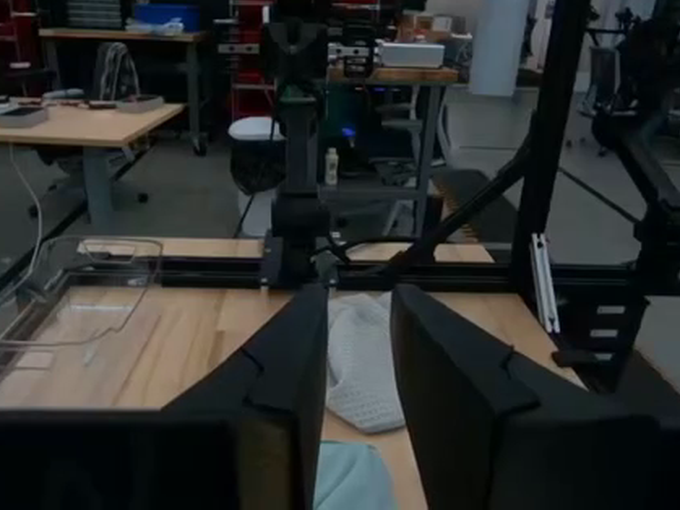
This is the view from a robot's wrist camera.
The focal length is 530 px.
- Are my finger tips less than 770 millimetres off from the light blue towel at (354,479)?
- Yep.
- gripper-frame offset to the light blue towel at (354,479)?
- 20 millimetres to the right / 322 millimetres down / 268 millimetres forward.
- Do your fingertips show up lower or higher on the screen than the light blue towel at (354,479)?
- Higher.
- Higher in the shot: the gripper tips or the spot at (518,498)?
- The gripper tips.
